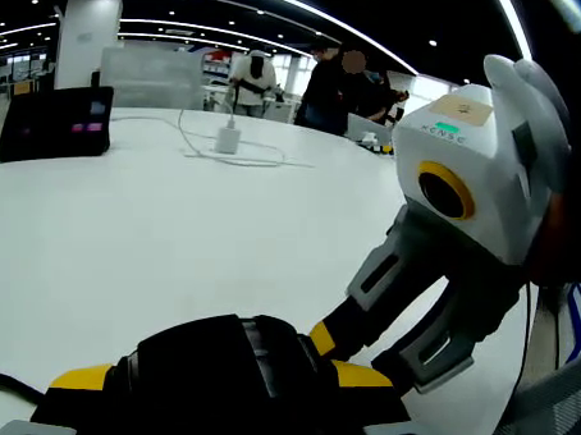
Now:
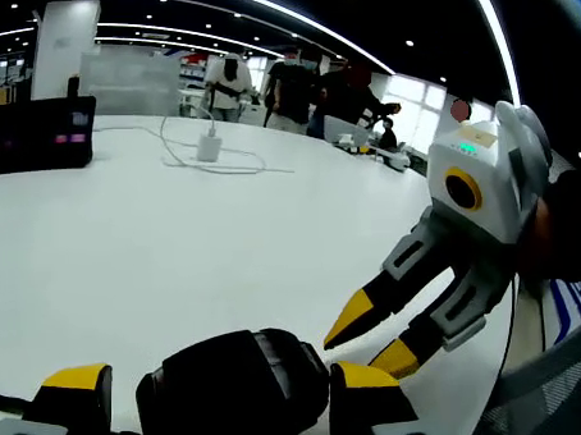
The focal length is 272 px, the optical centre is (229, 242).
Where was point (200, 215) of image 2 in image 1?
[213, 204]
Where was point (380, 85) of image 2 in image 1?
[405, 85]
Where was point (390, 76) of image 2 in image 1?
[415, 76]
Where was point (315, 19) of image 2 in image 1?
[337, 17]
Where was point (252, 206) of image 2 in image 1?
[268, 198]
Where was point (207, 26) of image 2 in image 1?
[231, 23]
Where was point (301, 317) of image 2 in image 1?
[310, 311]
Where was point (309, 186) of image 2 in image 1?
[328, 181]
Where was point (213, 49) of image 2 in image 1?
[236, 46]
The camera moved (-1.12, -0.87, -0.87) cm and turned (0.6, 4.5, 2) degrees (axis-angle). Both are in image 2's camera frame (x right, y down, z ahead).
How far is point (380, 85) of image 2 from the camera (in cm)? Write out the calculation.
In image 1: (405, 85)
Lens distortion: too large to triangulate
Estimated depth ≈ 479.6 cm
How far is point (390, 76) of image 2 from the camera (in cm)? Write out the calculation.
In image 1: (415, 76)
Lens distortion: too large to triangulate
Estimated depth ≈ 447.8 cm
